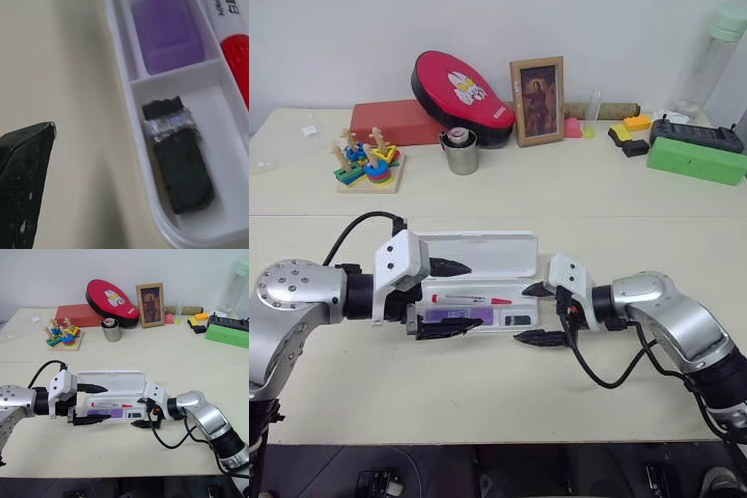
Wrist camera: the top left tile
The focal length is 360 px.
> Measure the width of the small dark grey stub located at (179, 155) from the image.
Around 17 mm
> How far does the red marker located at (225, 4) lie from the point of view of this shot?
Around 160 mm
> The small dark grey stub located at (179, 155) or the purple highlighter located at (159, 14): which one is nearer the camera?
The small dark grey stub
